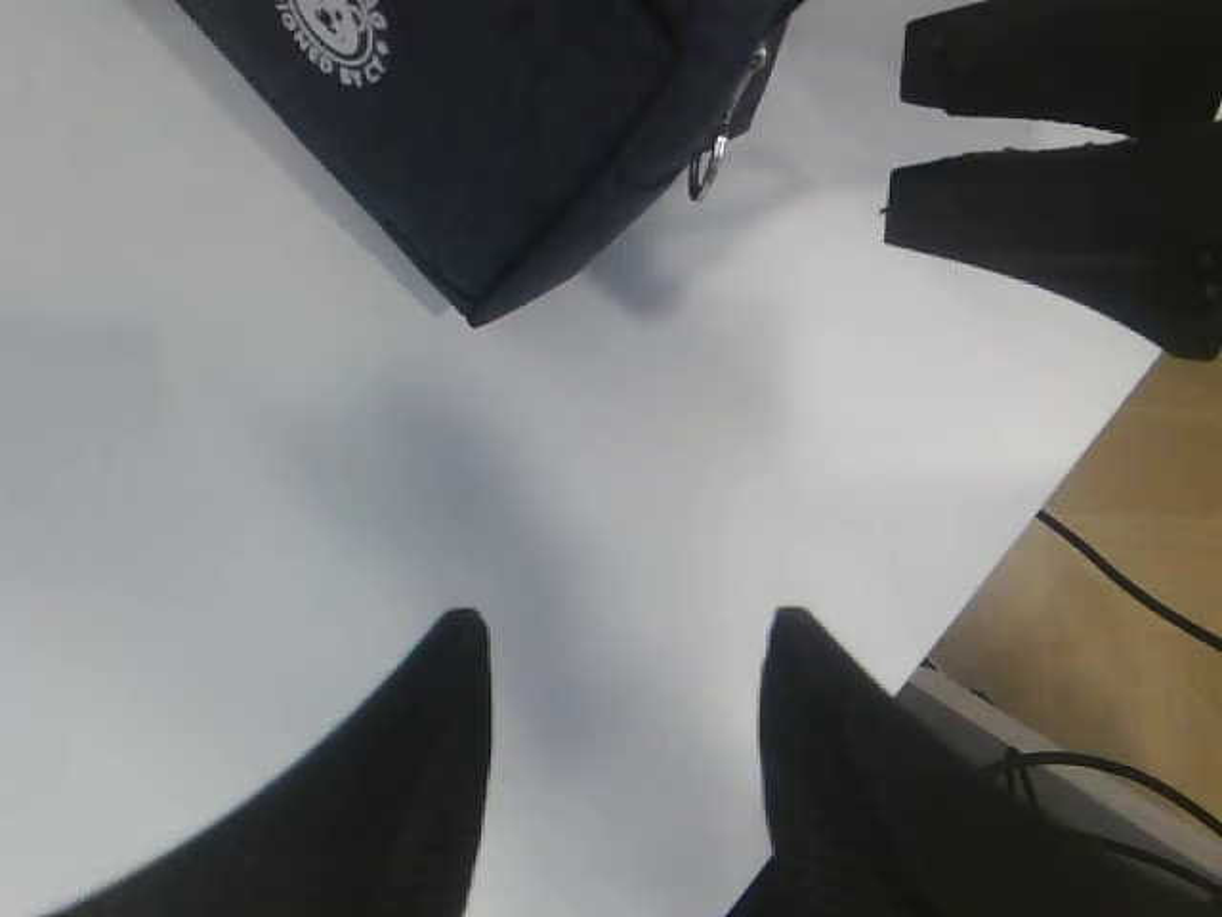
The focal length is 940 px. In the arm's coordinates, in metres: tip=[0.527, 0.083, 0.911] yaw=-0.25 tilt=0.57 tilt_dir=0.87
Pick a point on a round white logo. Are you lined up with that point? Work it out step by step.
Round white logo: pixel (337, 33)
Spot straight below the gripper: (476, 624)
Gap right in the image ≈ -0.044 m
Gap up in the image ≈ 0.131 m
Image right, in the arm's axes = (cos(yaw), sin(yaw)) = (cos(-0.25), sin(-0.25)) = (0.969, -0.247)
Image up, in the arm's axes = (-sin(yaw), cos(yaw)) = (0.247, 0.969)
Move = gap right × image right + gap up × image up = -0.044 × (0.969, -0.247) + 0.131 × (0.247, 0.969) = (-0.010, 0.138) m
Goal = tip + move = (0.527, 0.083) + (-0.010, 0.138) = (0.517, 0.221) m
Length of the move = √((-0.010)² + 0.138²) = 0.138 m
Lined up (within 0.02 m)? 0.138 ≥ 0.02, so no
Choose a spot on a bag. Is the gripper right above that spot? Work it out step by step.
Bag: pixel (503, 132)
Spot straight below the gripper: (476, 624)
Gap right in the image ≈ -0.010 m (measured parallel to the ground, though from here the point appears right of the landing spot)
Gap up in the image ≈ 0.106 m
Image right, in the arm's axes = (cos(yaw), sin(yaw)) = (cos(-0.25), sin(-0.25)) = (0.969, -0.247)
Image up, in the arm's axes = (-sin(yaw), cos(yaw)) = (0.247, 0.969)
Move = gap right × image right + gap up × image up = -0.010 × (0.969, -0.247) + 0.106 × (0.247, 0.969) = (0.016, 0.105) m
Goal = tip + move = (0.527, 0.083) + (0.016, 0.105) = (0.543, 0.188) m
Length of the move = √(0.016² + 0.105²) = 0.106 m
Lined up (within 0.02 m)? 0.106 ≥ 0.02, so no
